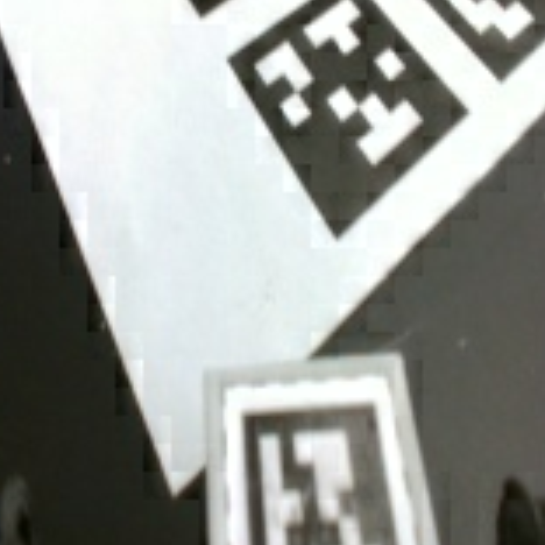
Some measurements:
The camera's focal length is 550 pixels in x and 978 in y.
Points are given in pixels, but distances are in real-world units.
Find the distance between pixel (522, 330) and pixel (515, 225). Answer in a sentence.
Taking depth into account, pixel (522, 330) and pixel (515, 225) are 0.7 inches apart.
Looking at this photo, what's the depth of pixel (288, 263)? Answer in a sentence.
Pixel (288, 263) is at a depth of 5.2 inches.
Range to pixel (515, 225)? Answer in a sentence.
Along the camera's viewing axis, pixel (515, 225) is 5.5 inches out.
